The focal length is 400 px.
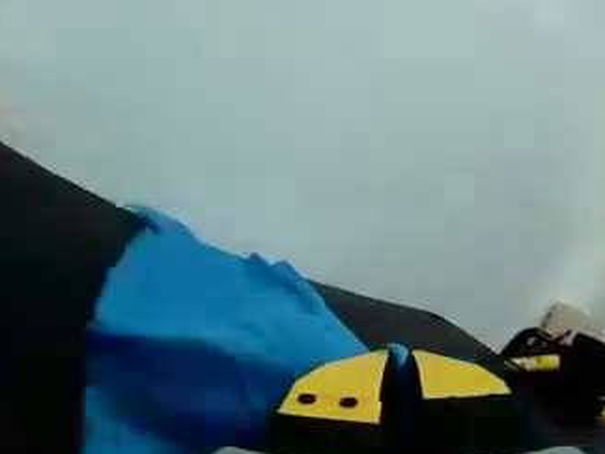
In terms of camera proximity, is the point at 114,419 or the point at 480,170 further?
the point at 480,170

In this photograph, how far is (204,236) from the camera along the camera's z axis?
63.9cm

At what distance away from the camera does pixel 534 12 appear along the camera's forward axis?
0.71 meters

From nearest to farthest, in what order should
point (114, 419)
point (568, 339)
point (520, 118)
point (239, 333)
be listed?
1. point (114, 419)
2. point (239, 333)
3. point (568, 339)
4. point (520, 118)

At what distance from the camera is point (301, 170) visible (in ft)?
2.16

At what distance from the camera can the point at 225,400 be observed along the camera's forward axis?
28.6 cm

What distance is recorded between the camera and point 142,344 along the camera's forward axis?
0.963ft

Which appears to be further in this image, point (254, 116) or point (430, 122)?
point (430, 122)

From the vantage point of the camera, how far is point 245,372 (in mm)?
333

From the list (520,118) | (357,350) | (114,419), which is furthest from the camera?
(520,118)

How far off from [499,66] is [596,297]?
1.26 metres

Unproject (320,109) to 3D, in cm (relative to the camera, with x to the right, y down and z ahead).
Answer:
(2.6, -19.1, 62.8)

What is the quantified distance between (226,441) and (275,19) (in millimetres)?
552

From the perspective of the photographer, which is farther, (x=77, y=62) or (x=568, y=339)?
(x=568, y=339)

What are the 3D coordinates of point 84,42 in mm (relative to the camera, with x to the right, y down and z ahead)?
(-331, -244, 463)

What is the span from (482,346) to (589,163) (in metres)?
0.72

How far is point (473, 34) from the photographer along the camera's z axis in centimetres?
67.6

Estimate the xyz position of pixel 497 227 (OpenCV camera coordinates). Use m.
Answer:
(0.480, 0.008, 0.897)

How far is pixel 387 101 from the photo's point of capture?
665 mm

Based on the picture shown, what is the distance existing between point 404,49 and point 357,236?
35.8 centimetres

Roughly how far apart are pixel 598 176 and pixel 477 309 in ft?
2.09

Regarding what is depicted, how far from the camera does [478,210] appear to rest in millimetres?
849

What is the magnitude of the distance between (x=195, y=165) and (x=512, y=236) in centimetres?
80.3
